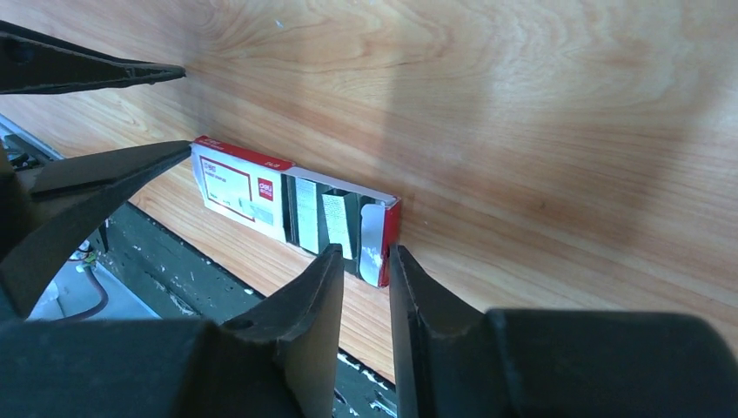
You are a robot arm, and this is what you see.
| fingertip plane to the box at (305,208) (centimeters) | 2.3 |
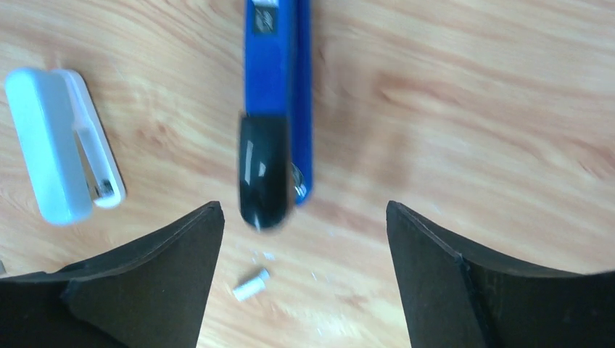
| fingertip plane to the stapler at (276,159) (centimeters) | 2.6 |
